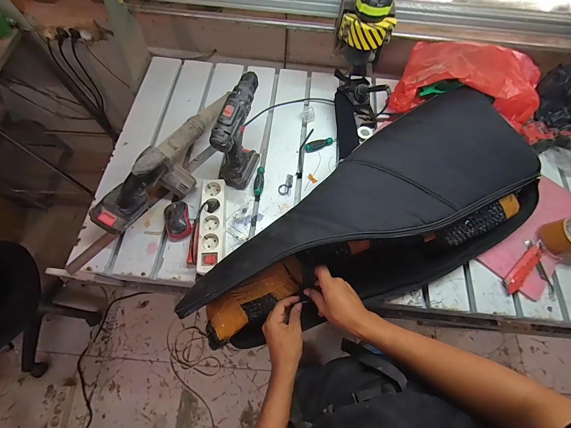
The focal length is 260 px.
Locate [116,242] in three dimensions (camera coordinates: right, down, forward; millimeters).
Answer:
(-401, 67, 621)

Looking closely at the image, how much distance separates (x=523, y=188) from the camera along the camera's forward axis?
2.012ft

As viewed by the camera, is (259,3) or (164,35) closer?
(259,3)

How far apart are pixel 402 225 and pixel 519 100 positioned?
0.55m

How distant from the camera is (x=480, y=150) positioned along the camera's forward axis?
1.892ft

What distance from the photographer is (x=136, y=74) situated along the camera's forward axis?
30.74 inches

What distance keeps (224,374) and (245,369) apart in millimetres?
98

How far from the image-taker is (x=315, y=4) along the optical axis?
675 mm

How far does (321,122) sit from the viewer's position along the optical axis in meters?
0.77

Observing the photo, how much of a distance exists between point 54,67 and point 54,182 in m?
0.80

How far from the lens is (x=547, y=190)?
2.221 ft

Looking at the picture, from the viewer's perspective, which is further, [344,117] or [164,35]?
[164,35]

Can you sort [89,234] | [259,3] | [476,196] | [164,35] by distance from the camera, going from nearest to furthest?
[476,196]
[89,234]
[259,3]
[164,35]

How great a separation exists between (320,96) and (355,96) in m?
0.11

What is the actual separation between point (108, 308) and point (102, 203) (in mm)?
1025

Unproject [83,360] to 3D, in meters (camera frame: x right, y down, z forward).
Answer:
(-0.939, 0.683, 1.218)

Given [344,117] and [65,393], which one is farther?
[65,393]

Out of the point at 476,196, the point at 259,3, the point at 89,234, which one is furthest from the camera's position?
the point at 259,3

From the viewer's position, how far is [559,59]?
0.73 meters

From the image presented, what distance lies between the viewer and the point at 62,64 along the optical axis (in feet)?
3.31

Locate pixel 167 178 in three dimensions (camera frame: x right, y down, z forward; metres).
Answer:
(-0.273, -0.082, 0.605)

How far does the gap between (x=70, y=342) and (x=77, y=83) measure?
116.5cm

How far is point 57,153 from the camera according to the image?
1.48m
